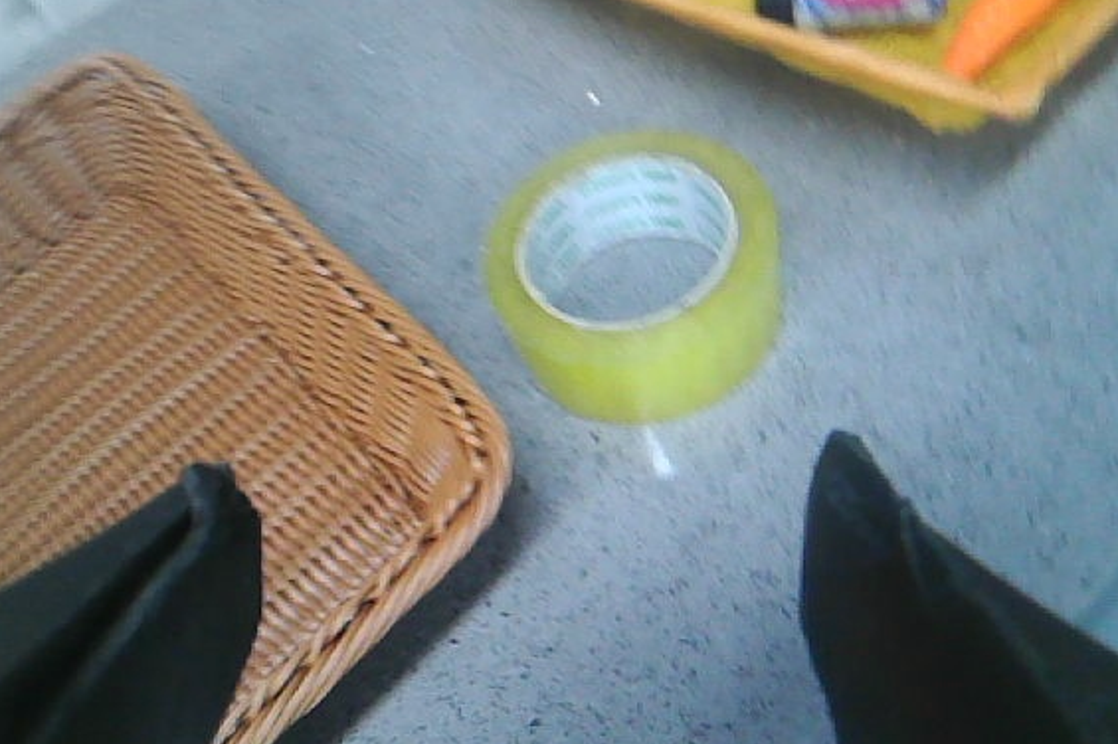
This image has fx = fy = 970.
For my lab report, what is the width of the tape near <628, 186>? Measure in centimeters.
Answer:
about 10.4 centimeters
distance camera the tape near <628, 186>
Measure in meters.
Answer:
about 0.391 meters
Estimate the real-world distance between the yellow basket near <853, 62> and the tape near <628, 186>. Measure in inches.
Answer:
about 3.8 inches
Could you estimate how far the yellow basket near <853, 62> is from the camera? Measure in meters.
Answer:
about 0.354 meters
